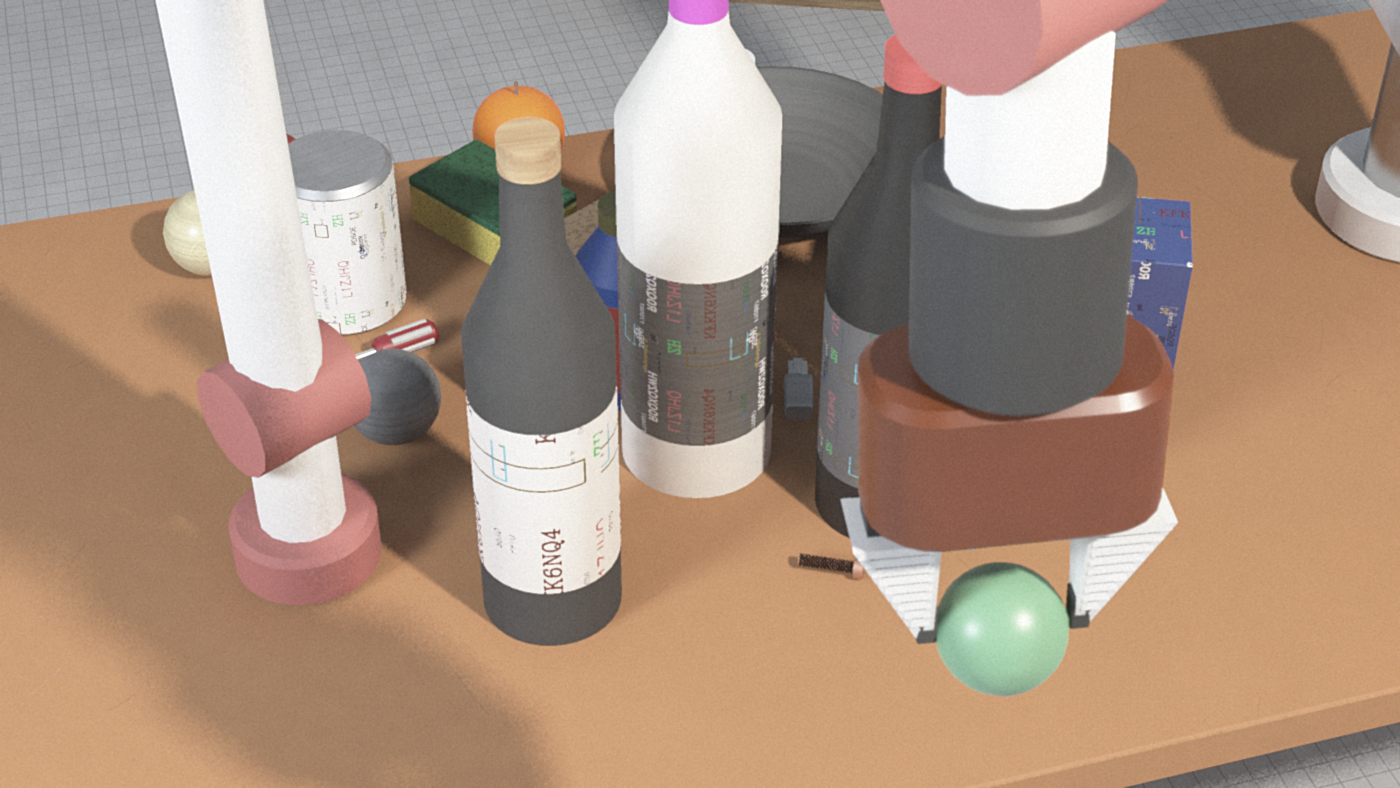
- the bolt near x=832, y=564 range from camera: 122cm.
- range to the surface at x=598, y=432: 110cm.
- farther object (the bottle near x=542, y=412 | the can near x=350, y=228): The can.
- sensor-to-surface at x=620, y=270 distance: 120cm.
- the surface at x=463, y=148/the surface at x=531, y=465 closer to camera: The surface at x=531, y=465.
